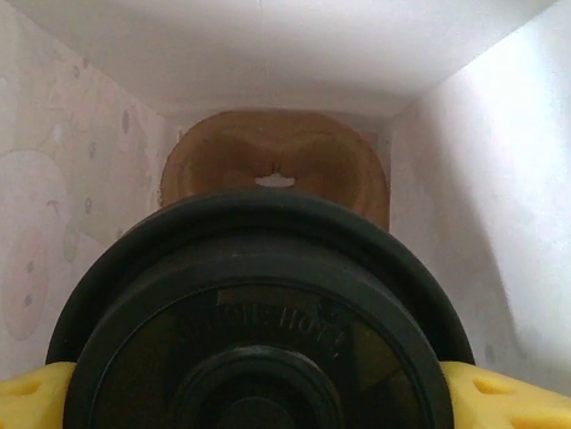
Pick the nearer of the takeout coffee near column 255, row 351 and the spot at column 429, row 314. the takeout coffee near column 255, row 351
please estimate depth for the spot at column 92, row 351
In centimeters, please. 8.3 cm
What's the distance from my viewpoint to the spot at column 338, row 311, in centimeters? 8.6 cm
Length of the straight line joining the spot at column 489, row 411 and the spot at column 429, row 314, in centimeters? 3.2 cm
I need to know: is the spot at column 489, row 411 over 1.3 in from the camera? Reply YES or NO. YES
